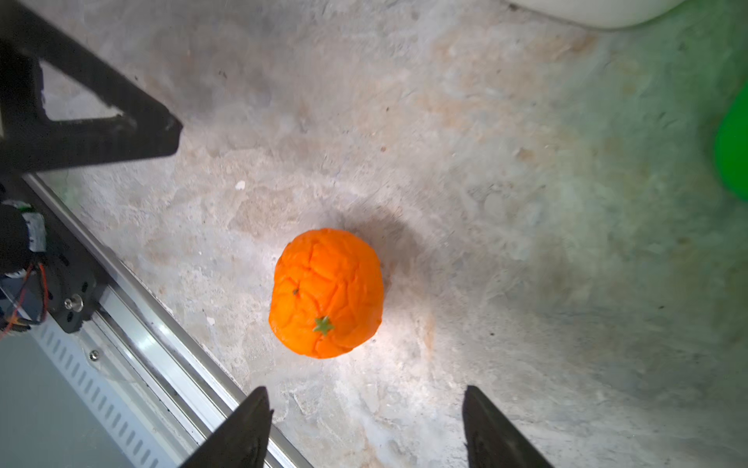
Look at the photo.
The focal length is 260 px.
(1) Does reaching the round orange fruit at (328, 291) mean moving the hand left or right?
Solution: left
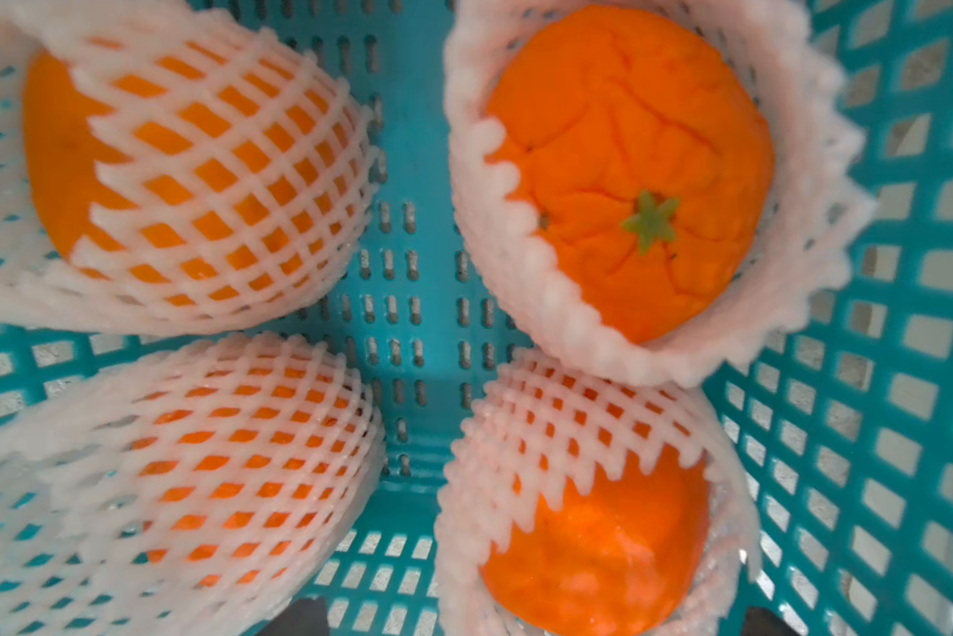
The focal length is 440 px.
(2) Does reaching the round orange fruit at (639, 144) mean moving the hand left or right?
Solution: right
